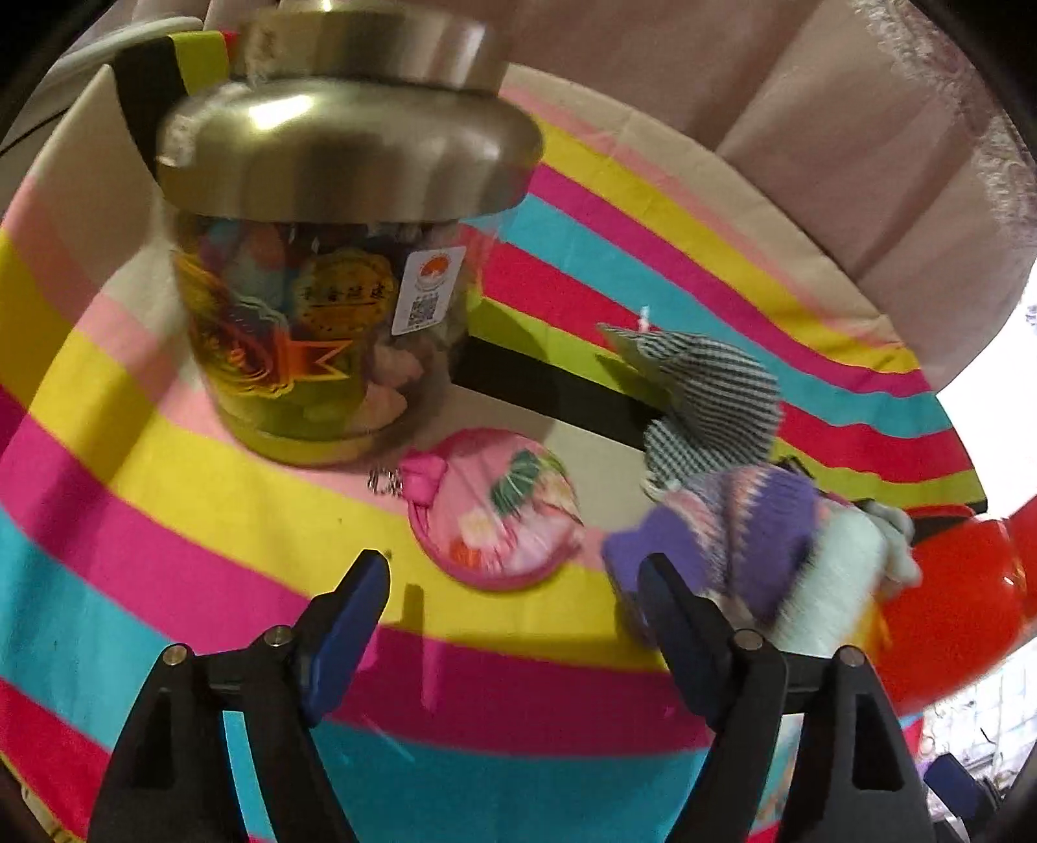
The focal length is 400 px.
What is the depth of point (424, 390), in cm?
16.0
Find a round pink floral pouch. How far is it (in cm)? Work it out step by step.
Location: (494, 516)
Endpoints: (419, 541), (567, 477)
Apparent span = √((567 - 419)² + (541 - 477)²) = 161 px
Real span ≈ 6.7 cm
Depth = focal length × real span / apparent span = 400 × 6.7 / 161 = 16.6 cm
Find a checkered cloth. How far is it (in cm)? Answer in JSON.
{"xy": [721, 419], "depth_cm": 18.6}
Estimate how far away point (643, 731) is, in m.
0.133
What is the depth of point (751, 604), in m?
0.130
